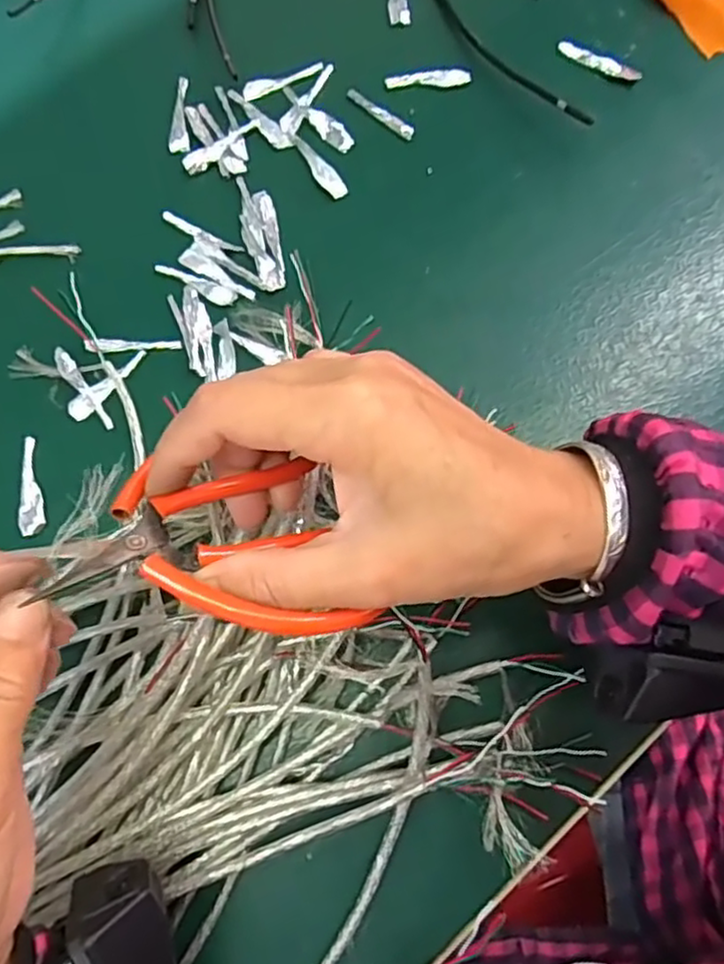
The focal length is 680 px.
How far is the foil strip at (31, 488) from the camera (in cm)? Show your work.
Endpoints: (31, 436), (30, 537)
Actual size ≈ 4.7 cm
Size in the image = √((31 − 30)² + (537 − 436)²) = 101 px
Depth = focal length × actual size ÷ size in the image = 680 × 4.7 ÷ 101 = 31.6 cm
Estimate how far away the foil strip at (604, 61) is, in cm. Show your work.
Endpoints: (557, 44), (639, 81)
Actual size ≈ 4.8 cm
Size in the image = √((639 − 557)² + (81 − 44)²) = 90 px
Depth = focal length × actual size ÷ size in the image = 680 × 4.8 ÷ 90 = 36.3 cm
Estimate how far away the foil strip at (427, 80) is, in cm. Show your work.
Endpoints: (384, 83), (471, 77)
Actual size ≈ 4.7 cm
Size in the image = √((471 − 384)² + (83 − 77)²) = 87 px
Depth = focal length × actual size ÷ size in the image = 680 × 4.7 ÷ 87 = 36.7 cm
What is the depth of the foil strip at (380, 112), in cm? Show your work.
Endpoints: (347, 92), (412, 137)
Actual size ≈ 4.2 cm
Size in the image = √((412 − 347)² + (137 − 92)²) = 79 px
Depth = focal length × actual size ÷ size in the image = 680 × 4.2 ÷ 79 = 36.2 cm
